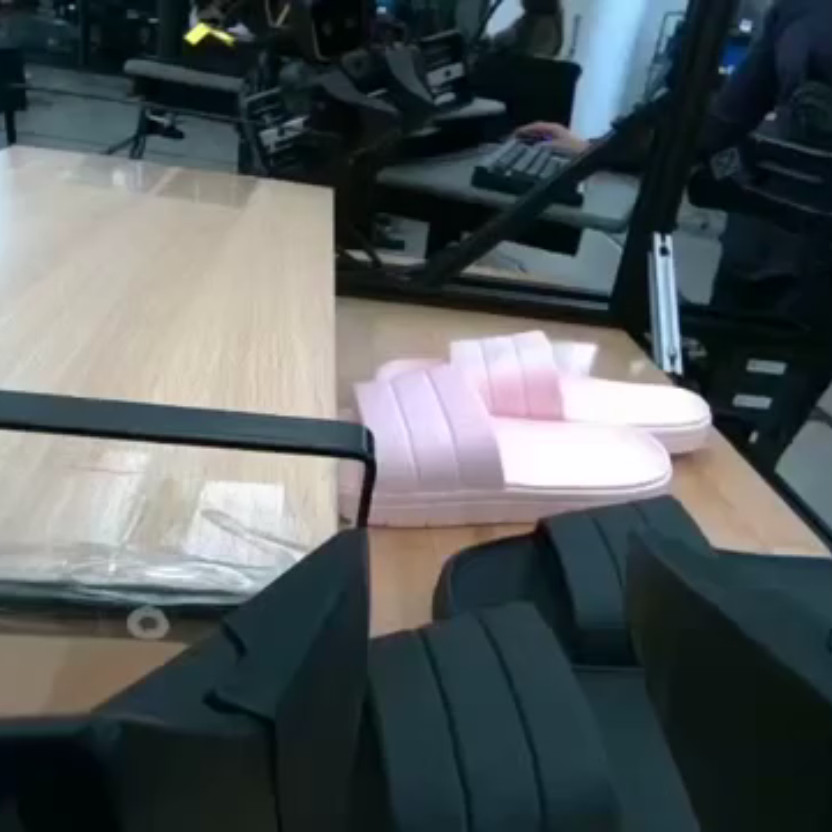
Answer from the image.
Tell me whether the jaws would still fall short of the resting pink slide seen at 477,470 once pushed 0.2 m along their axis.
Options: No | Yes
Yes
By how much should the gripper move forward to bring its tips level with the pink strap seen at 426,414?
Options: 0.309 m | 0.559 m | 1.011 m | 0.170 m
0.309 m
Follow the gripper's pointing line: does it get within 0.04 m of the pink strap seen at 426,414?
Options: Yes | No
No
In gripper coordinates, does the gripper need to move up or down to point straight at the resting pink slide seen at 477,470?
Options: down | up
down
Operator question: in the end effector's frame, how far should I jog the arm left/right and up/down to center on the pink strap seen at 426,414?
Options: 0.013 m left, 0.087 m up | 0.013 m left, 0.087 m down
0.013 m left, 0.087 m down
